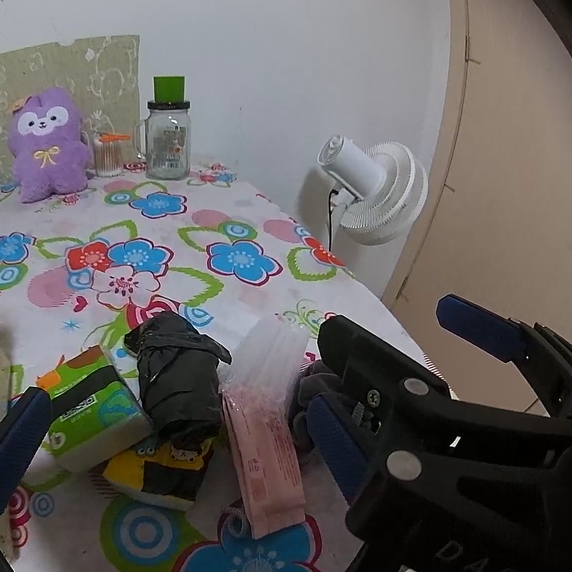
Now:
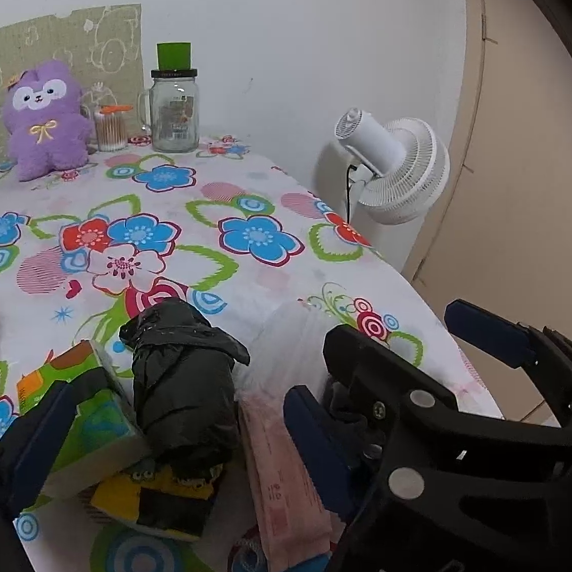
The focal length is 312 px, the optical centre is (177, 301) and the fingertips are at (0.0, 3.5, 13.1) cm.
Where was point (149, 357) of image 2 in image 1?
[151, 355]
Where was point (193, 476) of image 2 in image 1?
[188, 448]
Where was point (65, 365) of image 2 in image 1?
[80, 364]
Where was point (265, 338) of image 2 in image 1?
[245, 344]
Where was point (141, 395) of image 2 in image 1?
[145, 385]
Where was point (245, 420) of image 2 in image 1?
[228, 407]
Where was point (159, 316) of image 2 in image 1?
[158, 325]
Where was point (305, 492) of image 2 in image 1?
[280, 467]
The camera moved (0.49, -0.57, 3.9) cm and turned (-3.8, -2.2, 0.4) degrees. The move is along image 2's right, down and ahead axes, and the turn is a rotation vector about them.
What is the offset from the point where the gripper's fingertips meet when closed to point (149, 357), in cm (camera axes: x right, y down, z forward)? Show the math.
Match in image 1: (151, 355)
Lens distortion: small
With the camera's turn undone = (151, 355) rotated by (3.8, 2.2, -0.4) degrees = (164, 334)
Shift in y = 334 - 357 = -23 px
Pixels from centre = 334 - 301 = 33 px
Depth = (focal length * move down - pixels from centre * move ahead) / shift = (312 * (-0.57) - 33 * 3.9) / (-23) = (-177.84 - 128.7) / (-23) = -306.54 / (-23) = 13.3 cm
Right of the camera = (x - centre x) * depth / focal length = (149 - 177) * 13.3 / 312 = -1.2 cm
Down from the camera = (y - centre y) * depth / focal length = (357 - 301) * 13.3 / 312 = 2.4 cm
From the fingertips = (right, down, depth) - fingertips = (-1.2, 2.4, 13.3) - (0.0, 3.5, 13.1) = (-1.2, -1.1, 0.2) cm
Is that point where the fingertips would close? maybe
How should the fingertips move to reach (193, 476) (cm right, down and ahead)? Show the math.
Match in image 1: (188, 448)
Lens distortion: too large to triangulate
Depth by eye: about 11.7 cm
Right of the camera: about 0.7 cm
Down from the camera: about 7.4 cm
From the fingertips = (right, down, depth) - fingertips = (0.7, 7.4, 11.7) - (0.0, 3.5, 13.1) = (0.7, 3.9, -1.4) cm
Is that point where the fingertips would close? no
